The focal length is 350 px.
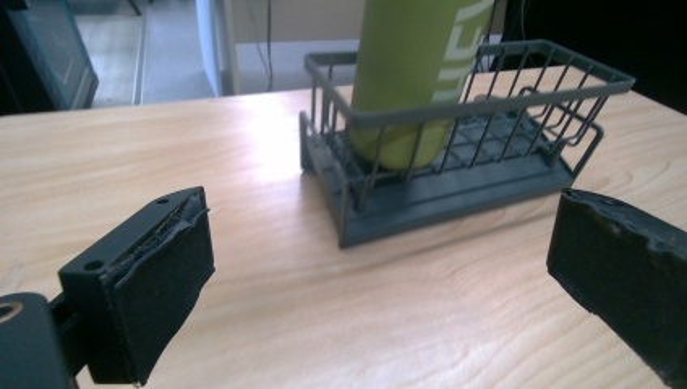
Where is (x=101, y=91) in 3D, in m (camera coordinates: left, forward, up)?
(1.199, 1.725, 0.511)

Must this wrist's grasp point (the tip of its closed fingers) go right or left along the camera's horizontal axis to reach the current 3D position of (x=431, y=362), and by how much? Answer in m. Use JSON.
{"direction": "right", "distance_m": 0.039}

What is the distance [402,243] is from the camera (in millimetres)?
255

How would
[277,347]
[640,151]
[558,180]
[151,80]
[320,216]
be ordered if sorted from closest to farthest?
[277,347], [320,216], [558,180], [640,151], [151,80]

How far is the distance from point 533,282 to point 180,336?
0.225 meters

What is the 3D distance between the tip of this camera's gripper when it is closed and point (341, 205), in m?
0.135

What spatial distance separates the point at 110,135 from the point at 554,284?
39.2cm

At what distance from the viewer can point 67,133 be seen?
1.071 feet

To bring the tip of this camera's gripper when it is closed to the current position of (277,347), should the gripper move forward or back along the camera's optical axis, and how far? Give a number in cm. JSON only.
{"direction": "forward", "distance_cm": 7.8}

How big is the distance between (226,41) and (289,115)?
4.330 feet

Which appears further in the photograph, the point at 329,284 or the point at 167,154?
the point at 167,154

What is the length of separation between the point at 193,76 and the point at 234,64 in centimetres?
55.8

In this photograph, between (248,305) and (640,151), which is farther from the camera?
(640,151)

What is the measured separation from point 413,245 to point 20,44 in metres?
1.312

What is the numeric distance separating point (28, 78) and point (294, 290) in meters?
1.309

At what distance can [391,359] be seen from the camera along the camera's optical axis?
192 mm

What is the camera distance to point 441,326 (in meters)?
0.209

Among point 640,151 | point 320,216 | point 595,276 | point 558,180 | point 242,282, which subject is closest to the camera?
point 595,276

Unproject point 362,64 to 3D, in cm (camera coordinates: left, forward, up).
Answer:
(-1.1, 21.1, 7.9)

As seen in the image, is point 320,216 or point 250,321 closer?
point 250,321

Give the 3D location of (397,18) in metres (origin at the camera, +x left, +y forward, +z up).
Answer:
(-0.028, 0.178, 0.090)

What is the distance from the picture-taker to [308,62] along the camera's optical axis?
0.784ft

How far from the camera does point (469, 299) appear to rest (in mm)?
225

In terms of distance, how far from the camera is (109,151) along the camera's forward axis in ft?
1.019

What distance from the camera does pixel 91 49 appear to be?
6.907 feet

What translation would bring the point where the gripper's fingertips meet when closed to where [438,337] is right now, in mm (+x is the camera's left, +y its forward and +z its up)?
(-45, 90, -76)

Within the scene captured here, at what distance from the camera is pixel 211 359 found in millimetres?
185
